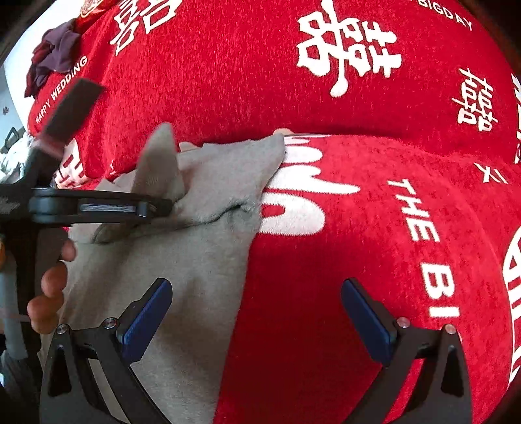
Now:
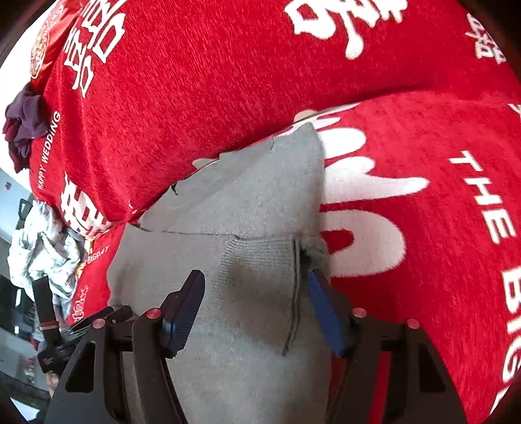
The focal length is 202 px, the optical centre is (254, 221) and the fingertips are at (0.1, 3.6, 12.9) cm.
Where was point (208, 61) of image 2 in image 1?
[225, 65]
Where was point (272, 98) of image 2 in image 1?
[261, 110]
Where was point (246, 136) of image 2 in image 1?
[230, 134]
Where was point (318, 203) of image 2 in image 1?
[265, 185]
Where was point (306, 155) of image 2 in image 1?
[269, 154]
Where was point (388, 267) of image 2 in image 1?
[306, 233]
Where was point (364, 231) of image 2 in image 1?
[294, 208]
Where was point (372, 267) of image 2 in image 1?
[292, 231]
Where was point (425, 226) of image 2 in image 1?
[347, 215]
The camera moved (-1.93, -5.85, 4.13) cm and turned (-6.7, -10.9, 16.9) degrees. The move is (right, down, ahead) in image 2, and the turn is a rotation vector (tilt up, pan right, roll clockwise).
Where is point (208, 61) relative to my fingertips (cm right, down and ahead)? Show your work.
Match in image 1: (225, 65)
Lens distortion: too large to triangulate
Depth: about 19.9 cm
Right of the camera: about -6.1 cm
Down from the camera: about -21.3 cm
From the fingertips = (right, down, depth) - fingertips = (-6.1, -21.3, 19.9) - (0.1, 3.6, 12.9) = (-6.2, -24.9, 7.0) cm
Between the fingers? no
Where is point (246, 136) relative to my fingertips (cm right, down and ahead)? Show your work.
Match in image 1: (230, 134)
Lens distortion: small
With the camera's turn undone = (230, 134) rotated by (6.7, 10.9, -16.9) degrees = (239, 112)
Shift in y = 112 - 136 = -24 px
Pixels from centre = 112 - 221 = -109 px
Depth = (focal length * move down - pixels from centre * move ahead) / shift = (202 * (-5.85) - (-109) * 4.13) / (-24) = (-1181.7 - (-450.17)) / (-24) = -731.53 / (-24) = 30.5 cm
Right of the camera: about -1.3 cm
Down from the camera: about -13.7 cm
From the fingertips = (right, down, depth) - fingertips = (-1.3, -13.7, 30.5) - (0.1, 3.6, 12.9) = (-1.4, -17.3, 17.6) cm
Between the fingers? no
